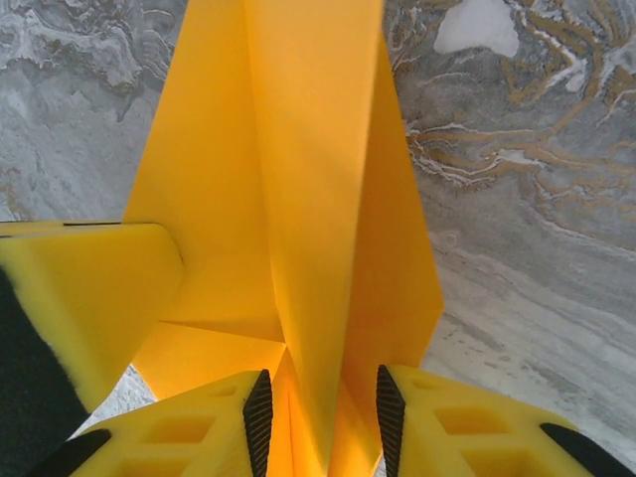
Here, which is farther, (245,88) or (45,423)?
(245,88)

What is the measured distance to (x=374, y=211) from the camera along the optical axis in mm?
107

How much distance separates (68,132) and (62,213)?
36mm

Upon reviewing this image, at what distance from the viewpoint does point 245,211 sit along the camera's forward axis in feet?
0.34

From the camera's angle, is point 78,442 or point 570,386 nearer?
point 78,442

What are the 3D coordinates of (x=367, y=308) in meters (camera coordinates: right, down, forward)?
(0.013, 0.020, 0.109)

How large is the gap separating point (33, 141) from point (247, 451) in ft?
0.60

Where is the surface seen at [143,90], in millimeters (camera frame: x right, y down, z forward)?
(-69, -58, 151)

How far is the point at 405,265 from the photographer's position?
10.9 cm

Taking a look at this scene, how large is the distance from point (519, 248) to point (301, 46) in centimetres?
7.5

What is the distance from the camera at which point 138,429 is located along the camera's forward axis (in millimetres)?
65

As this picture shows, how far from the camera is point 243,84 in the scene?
9.8 cm

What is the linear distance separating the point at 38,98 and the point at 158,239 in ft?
0.45

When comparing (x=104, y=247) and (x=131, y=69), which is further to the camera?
(x=131, y=69)

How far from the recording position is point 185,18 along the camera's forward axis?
0.313ft

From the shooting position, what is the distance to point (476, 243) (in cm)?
10.7

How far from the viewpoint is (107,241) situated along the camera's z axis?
80mm

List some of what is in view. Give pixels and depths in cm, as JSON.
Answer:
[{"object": "paper plane", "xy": [308, 179], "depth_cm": 8.4}]
